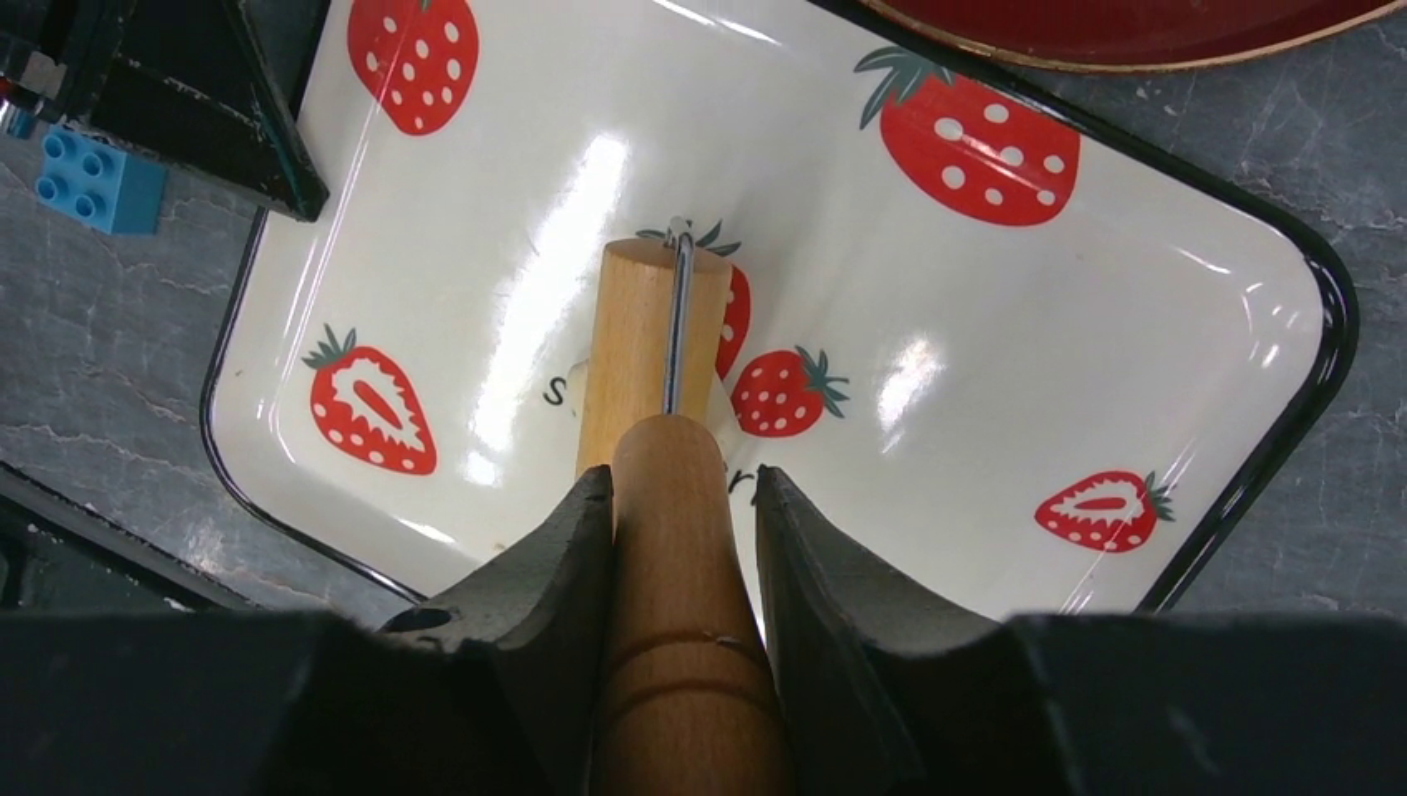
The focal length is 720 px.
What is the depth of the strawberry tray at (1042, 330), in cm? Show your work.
Physical size ≈ 39.6 cm
Edges: (239, 284), (1357, 325)
Size in pixels = √((1357 - 239)² + (325 - 284)²) = 1119 px
Distance = focal length · physical size / size in pixels = 720 · 39.6 / 1119 = 25.5 cm
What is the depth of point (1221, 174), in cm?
22.9
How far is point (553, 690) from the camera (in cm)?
8.0
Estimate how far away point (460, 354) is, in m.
0.277
